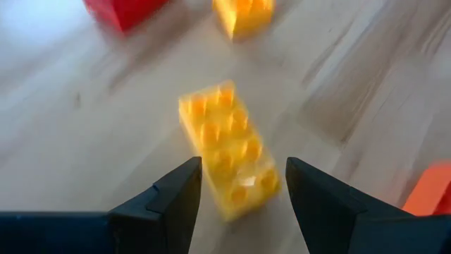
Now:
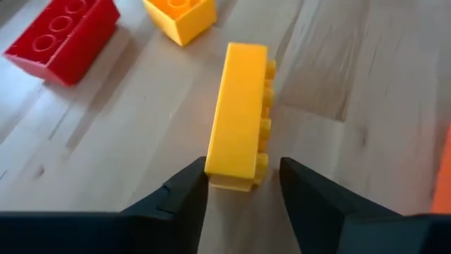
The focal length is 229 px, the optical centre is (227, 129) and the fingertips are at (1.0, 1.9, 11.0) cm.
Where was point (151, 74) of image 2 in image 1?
[196, 51]
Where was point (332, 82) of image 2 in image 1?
[342, 117]
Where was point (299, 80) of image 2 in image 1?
[314, 109]
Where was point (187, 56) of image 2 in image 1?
[230, 49]
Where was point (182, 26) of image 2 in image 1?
[239, 20]
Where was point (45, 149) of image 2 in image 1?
[87, 81]
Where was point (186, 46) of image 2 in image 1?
[235, 40]
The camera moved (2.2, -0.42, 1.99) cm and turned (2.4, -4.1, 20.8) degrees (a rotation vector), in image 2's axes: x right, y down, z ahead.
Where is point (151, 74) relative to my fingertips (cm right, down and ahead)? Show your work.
Match in image 1: (196, 51)
Lens distortion: small
Without the rotation = (196, 51) rotated by (-2.4, 4.1, -20.8) degrees = (189, 75)
Disparity in x = 189 − 151 = 38 px
Pixels from centre = 189 − 227 = -38 px
Depth = (focal length × move right − pixels from centre × move ahead) / disparity = (229 × 2.2 − (-38) × 1.99) / 38 = (503.8 − (-75.62)) / 38 = 579.42 / 38 = 15.2 cm
Right of the camera = (x − centre x) × depth / focal length = (151 − 227) × 15.2 / 229 = -5.0 cm
Down from the camera = (y − centre y) × depth / focal length = (74 − 129) × 15.2 / 229 = -3.7 cm
Offset = (right, down, depth) − fingertips = (-5.0, -3.7, 15.2) − (1.0, 1.9, 11.0) = (-6.0, -5.6, 4.2) cm
Between the fingers? no
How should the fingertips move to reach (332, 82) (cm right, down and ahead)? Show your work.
Match in image 1: (342, 117)
Lens distortion: small
Without the rotation = (342, 117) rotated by (-2.4, 4.1, -20.8) degrees = (352, 82)
Disparity in x = 352 − 332 = 20 px
Pixels from centre = 352 − 227 = 125 px
Depth = (focal length × move right − pixels from centre × move ahead) / disparity = (229 × 2.2 − 125 × 1.99) / 20 = (503.8 − 248.75) / 20 = 255.05 / 20 = 12.8 cm
Right of the camera = (x − centre x) × depth / focal length = (332 − 227) × 12.8 / 229 = 5.9 cm
Down from the camera = (y − centre y) × depth / focal length = (82 − 129) × 12.8 / 229 = -2.6 cm
Offset = (right, down, depth) − fingertips = (5.9, -2.6, 12.8) − (1.0, 1.9, 11.0) = (4.9, -4.5, 1.8) cm
Between the fingers? no
